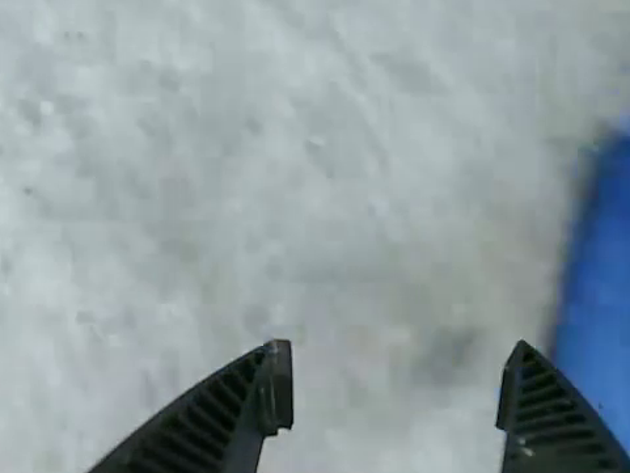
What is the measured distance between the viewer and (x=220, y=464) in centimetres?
9.1

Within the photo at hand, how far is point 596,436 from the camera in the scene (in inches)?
3.67

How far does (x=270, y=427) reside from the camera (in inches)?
4.52

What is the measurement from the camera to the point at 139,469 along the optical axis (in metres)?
0.09
